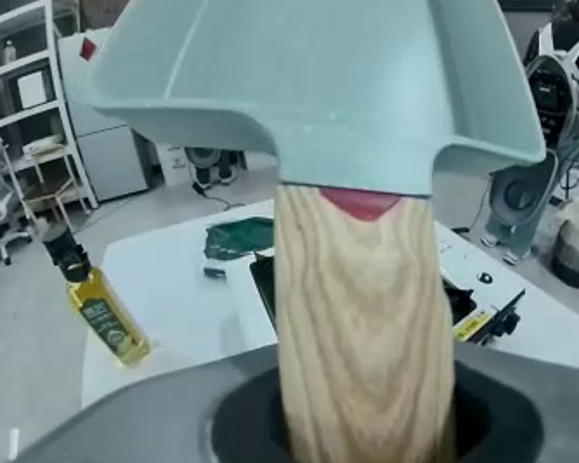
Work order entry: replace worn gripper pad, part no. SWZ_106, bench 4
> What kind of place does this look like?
A lab or workshop room
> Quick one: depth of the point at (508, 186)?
1.133 metres
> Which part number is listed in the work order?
SWZ_106
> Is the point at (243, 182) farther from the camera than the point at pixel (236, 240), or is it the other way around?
the point at (243, 182)
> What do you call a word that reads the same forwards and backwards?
A palindrome
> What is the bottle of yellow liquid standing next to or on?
The edge of the white table
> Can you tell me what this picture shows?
A gripper's-eye view of a pale green tool with a wooden handle held up over a white table, with a bottle of yellow liquid, other items and lab equipment around it.
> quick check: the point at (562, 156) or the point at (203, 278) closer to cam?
the point at (203, 278)
